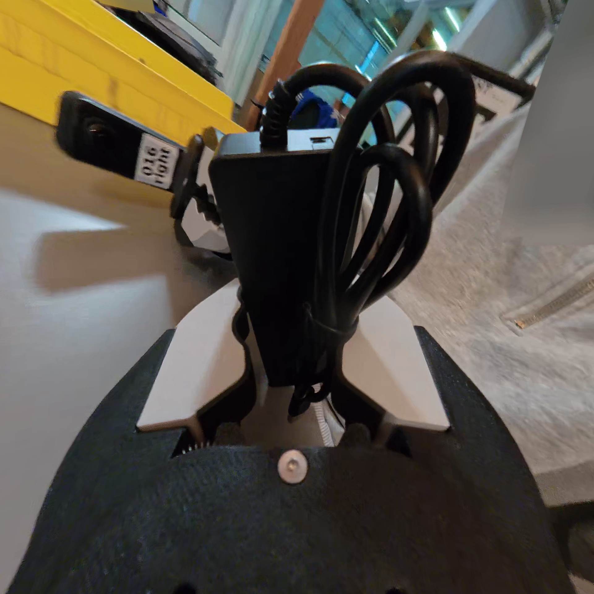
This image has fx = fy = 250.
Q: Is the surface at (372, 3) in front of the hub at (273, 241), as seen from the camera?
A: No
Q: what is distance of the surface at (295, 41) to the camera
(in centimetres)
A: 217.0 centimetres
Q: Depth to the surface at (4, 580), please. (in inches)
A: 3.3 inches
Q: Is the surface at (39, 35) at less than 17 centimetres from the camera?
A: No
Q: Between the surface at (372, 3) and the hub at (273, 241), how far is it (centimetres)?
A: 562.2 centimetres
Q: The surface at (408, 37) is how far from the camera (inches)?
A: 118.6 inches
